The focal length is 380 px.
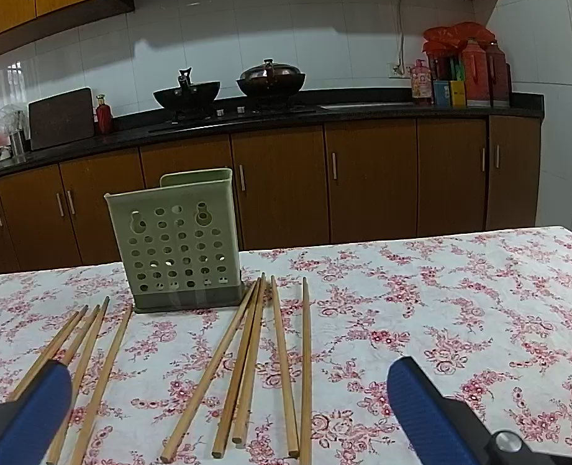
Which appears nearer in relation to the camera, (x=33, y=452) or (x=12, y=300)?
(x=33, y=452)

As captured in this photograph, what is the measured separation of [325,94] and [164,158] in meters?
0.983

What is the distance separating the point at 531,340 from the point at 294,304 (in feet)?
0.858

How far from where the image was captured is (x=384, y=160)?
1.577 metres

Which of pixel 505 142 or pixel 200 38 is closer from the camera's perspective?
pixel 505 142

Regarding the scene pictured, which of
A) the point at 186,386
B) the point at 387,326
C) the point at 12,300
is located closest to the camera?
the point at 186,386

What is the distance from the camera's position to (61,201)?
1476 mm

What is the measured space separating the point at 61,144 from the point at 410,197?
1848 millimetres

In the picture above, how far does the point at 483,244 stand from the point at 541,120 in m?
1.551

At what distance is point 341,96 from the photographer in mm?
1994

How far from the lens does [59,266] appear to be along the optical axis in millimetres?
1577

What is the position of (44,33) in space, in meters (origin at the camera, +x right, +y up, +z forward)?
(-1.297, 1.163, 1.614)

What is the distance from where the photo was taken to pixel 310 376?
0.984ft

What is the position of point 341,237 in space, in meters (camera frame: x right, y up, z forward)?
(0.248, -0.022, 1.680)

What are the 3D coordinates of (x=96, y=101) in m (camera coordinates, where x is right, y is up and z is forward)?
(-1.034, 0.760, 1.864)

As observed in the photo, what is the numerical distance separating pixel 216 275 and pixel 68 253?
1.480 m

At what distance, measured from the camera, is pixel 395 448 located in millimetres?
223

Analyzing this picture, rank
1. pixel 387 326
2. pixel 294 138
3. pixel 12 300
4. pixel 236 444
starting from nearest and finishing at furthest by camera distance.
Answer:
1. pixel 236 444
2. pixel 387 326
3. pixel 12 300
4. pixel 294 138

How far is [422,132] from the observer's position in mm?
1549

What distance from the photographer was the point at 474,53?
1611 mm

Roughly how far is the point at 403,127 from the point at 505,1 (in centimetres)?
111.5

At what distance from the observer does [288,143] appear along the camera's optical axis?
1515mm

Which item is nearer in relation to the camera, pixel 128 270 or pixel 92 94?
pixel 128 270
